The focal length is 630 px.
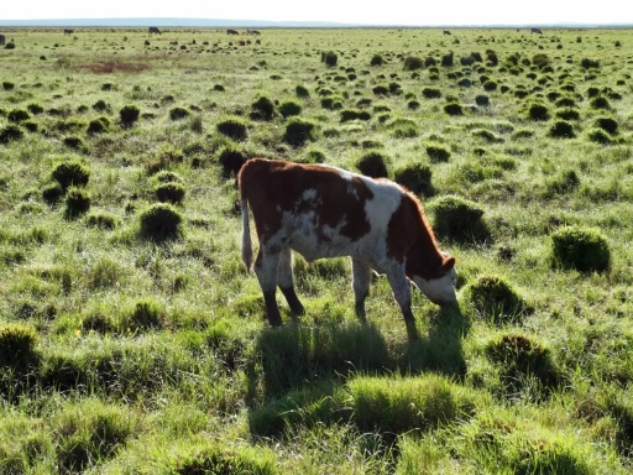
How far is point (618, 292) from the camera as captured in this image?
296 inches

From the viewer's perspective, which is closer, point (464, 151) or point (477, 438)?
point (477, 438)

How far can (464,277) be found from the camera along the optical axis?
27.0 ft

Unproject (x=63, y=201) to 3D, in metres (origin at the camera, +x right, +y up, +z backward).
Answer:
(-4.62, 0.67, -11.52)

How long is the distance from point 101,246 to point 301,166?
153 inches

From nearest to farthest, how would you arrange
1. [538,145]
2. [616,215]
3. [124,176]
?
[616,215]
[124,176]
[538,145]

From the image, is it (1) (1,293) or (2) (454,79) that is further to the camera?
(2) (454,79)

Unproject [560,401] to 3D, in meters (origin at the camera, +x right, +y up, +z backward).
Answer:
(2.06, -1.38, -5.25)

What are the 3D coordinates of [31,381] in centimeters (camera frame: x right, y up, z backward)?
(-256, -129, -565)

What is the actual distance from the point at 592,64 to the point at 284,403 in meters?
34.5

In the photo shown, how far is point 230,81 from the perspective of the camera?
30.3 metres

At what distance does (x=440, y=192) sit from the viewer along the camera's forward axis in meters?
12.2

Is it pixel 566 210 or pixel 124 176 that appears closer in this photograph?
pixel 566 210

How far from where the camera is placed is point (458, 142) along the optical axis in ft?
52.7

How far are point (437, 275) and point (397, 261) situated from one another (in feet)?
1.62

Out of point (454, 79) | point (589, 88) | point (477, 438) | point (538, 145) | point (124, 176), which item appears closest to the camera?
point (477, 438)

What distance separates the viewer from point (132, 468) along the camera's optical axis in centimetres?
431

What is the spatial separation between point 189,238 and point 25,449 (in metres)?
5.47

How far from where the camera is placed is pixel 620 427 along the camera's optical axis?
4.83 metres

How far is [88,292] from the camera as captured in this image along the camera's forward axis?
7710mm

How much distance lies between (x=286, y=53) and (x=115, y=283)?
4356 cm

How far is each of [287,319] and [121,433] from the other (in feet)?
8.88

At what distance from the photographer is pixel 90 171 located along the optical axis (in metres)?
13.1
